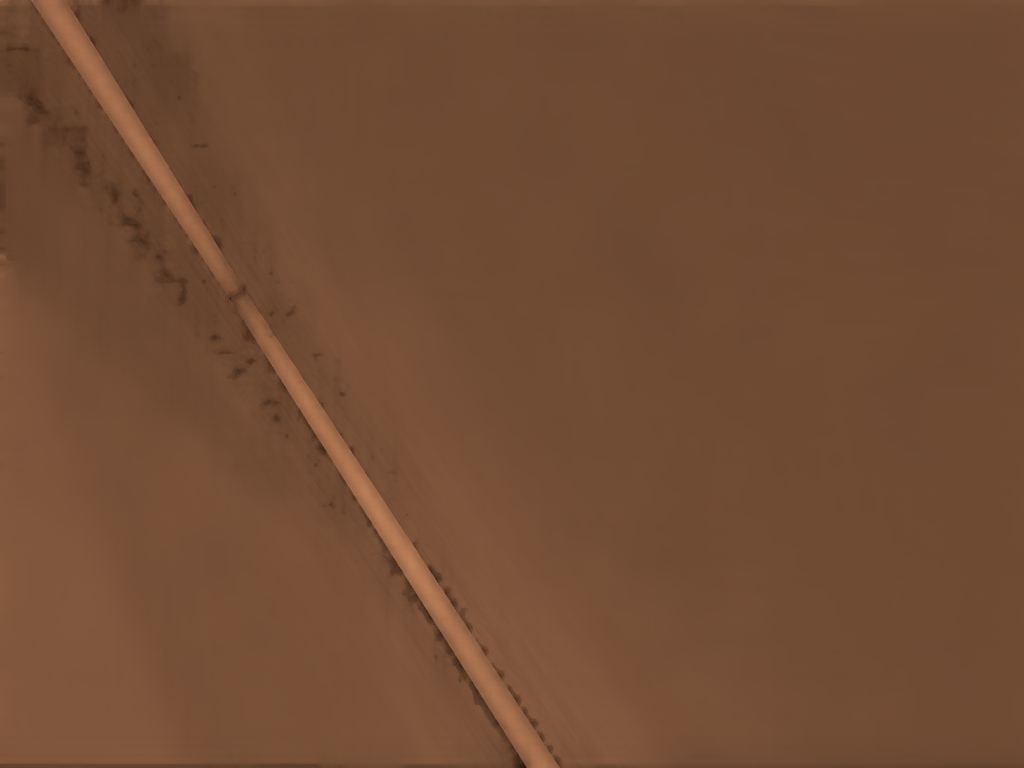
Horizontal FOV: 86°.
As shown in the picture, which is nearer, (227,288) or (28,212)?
(28,212)

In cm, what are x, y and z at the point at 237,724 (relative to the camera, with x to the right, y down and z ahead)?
(-4.3, 5.3, 8.5)

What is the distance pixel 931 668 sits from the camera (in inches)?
2.73

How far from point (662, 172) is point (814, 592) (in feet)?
0.21

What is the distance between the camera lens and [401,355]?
0.818 ft

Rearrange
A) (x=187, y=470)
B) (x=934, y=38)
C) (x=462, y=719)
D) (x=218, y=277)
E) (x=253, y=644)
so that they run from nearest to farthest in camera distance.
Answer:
(x=934, y=38), (x=253, y=644), (x=187, y=470), (x=462, y=719), (x=218, y=277)

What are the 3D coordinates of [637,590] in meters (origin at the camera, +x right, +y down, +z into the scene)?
(0.034, 0.056, 0.149)

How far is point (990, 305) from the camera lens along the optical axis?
0.04 metres

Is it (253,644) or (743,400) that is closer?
(743,400)

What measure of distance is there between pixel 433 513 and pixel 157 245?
1.184 ft

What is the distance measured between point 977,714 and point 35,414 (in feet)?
0.45

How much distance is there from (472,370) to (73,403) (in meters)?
0.10

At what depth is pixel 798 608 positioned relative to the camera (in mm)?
87

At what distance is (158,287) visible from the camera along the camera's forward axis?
0.32m

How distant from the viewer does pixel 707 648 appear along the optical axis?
0.13 metres

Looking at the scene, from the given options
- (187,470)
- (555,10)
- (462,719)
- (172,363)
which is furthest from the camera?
(462,719)

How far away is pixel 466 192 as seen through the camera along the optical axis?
4.18 inches

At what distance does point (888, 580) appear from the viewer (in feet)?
0.22

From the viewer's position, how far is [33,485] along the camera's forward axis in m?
0.07

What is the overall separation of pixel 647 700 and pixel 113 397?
20.4 cm

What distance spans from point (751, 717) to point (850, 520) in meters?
0.09

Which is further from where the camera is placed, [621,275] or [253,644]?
[253,644]

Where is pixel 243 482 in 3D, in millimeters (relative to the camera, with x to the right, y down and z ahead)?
(-101, 37, 207)
